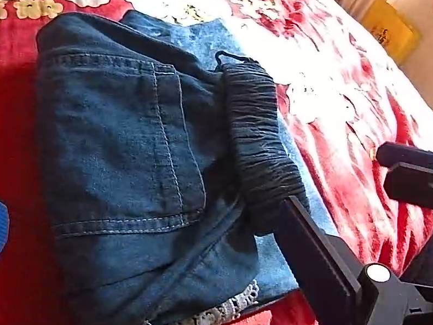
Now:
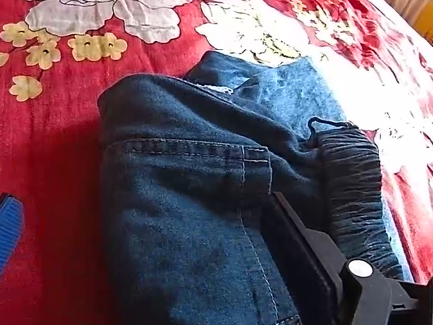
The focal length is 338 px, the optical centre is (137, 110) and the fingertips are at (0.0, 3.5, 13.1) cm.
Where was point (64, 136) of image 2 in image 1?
[6, 71]
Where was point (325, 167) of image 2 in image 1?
[227, 86]
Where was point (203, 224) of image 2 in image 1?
[118, 120]
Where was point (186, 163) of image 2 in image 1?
[106, 69]
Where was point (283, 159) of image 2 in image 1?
[188, 76]
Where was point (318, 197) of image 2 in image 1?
[220, 107]
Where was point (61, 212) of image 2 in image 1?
[2, 124]
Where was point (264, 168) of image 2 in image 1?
[172, 76]
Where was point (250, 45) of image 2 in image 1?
[173, 12]
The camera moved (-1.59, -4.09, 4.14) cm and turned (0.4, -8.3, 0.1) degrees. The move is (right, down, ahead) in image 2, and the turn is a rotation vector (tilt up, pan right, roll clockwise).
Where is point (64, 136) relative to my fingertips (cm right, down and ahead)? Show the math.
Match in image 1: (6, 71)
Lens distortion: small
Without the rotation = (6, 71) rotated by (-0.4, 8.3, -0.1) degrees = (60, 75)
Shift in y = 75 - 136 = -61 px
Pixels from centre = 75 - 110 = -35 px
Depth = (focal length * move down - pixels from centre * move ahead) / shift = (338 * (-4.09) - (-35) * 4.14) / (-61) = (-1382.42 - (-144.9)) / (-61) = -1237.52 / (-61) = 20.3 cm
Right of the camera = (x - centre x) * depth / focal length = (64 - 137) * 20.3 / 338 = -4.4 cm
Down from the camera = (y - centre y) * depth / focal length = (136 - 110) * 20.3 / 338 = 1.6 cm
From the fingertips = (right, down, depth) - fingertips = (-4.4, 1.6, 20.3) - (0.0, 3.5, 13.1) = (-4.4, -1.9, 7.2) cm
Is that point where the fingertips would close? no
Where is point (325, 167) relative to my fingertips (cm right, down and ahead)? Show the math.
Match in image 1: (227, 86)
Lens distortion: too large to triangulate
Estimated depth ≈ 14.5 cm
Right of the camera ≈ 9.2 cm
Down from the camera ≈ 2.8 cm
From the fingertips = (right, down, depth) - fingertips = (9.2, 2.8, 14.5) - (0.0, 3.5, 13.1) = (9.2, -0.7, 1.4) cm
Is that point where the fingertips would close? no
